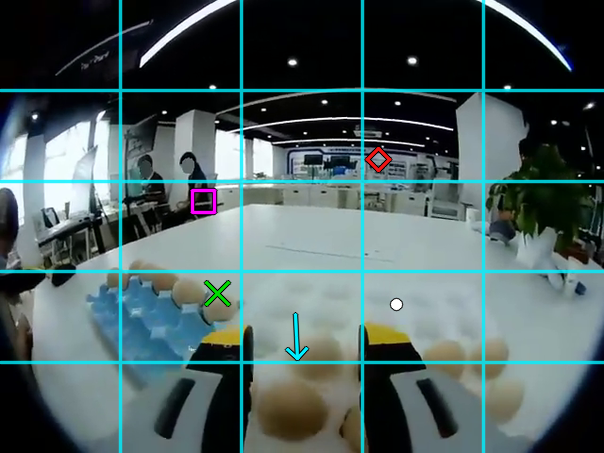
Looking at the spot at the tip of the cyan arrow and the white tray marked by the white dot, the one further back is the white tray marked by the white dot.
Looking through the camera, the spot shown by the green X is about 194 mm away.
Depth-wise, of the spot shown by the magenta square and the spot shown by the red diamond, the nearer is the spot shown by the magenta square.
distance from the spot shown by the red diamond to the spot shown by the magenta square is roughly 5436 mm
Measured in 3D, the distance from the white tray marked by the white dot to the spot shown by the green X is 202 mm.
